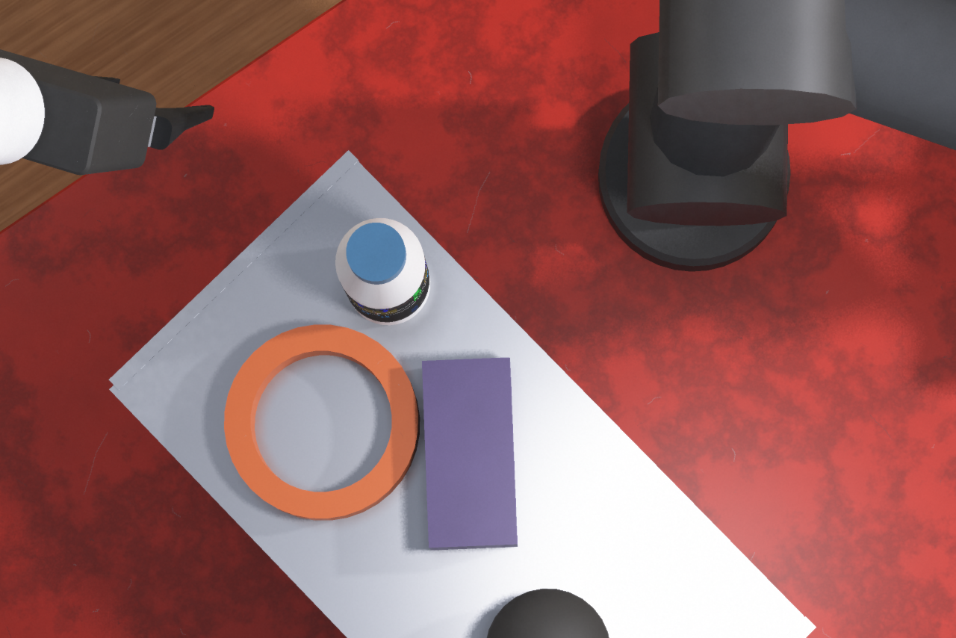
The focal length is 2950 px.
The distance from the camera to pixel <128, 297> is 1.9 meters.
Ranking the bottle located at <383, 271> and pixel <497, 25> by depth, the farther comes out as pixel <497, 25>.
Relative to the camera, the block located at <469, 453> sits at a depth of 1.6 meters.
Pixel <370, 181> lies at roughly 1.6 meters from the camera.
